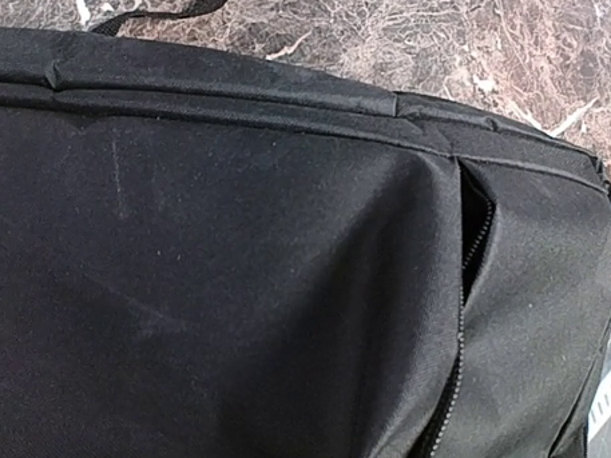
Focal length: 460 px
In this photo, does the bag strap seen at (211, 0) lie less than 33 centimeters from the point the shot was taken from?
yes
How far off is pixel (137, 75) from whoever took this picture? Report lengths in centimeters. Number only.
15.2
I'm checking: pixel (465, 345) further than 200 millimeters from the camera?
no
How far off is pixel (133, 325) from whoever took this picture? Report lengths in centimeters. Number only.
14.2
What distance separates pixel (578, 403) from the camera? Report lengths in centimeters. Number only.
16.4
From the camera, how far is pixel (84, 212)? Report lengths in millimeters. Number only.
147
